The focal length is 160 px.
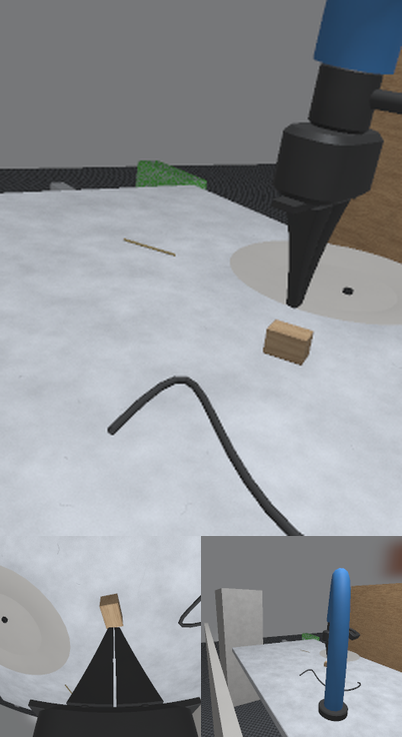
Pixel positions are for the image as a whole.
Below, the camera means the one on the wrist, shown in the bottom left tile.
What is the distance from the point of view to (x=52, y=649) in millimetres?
260

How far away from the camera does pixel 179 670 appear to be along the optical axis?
308mm

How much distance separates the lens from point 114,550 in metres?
0.15

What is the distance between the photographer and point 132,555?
0.16m

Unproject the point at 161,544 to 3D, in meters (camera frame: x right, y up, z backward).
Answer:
(0.067, 0.098, -0.145)

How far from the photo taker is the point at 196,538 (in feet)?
0.44

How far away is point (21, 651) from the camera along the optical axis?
0.28m

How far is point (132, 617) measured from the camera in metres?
0.22

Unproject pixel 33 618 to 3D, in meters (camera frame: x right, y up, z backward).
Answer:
(-0.101, 0.024, -0.225)

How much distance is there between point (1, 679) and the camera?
1.319 feet

